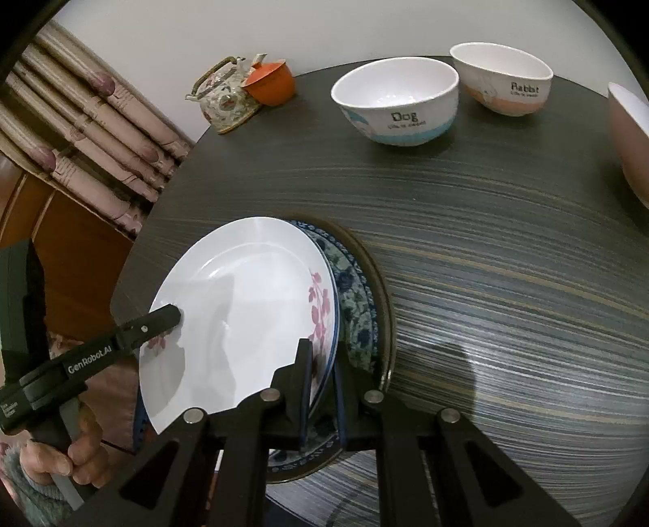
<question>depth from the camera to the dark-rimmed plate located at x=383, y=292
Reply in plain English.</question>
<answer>The depth is 13.1 cm.</answer>
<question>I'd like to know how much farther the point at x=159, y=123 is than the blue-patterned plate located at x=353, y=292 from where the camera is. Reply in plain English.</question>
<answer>Something like 47.7 cm.</answer>
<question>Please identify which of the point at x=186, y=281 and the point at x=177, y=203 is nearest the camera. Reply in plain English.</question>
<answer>The closer one is the point at x=186, y=281.</answer>
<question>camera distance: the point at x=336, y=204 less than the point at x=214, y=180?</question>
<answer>yes</answer>
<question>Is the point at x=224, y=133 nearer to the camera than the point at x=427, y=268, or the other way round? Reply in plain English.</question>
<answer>The closer one is the point at x=427, y=268.</answer>
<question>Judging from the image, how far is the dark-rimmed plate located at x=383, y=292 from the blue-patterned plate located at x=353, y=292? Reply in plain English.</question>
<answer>About 1.9 cm.</answer>
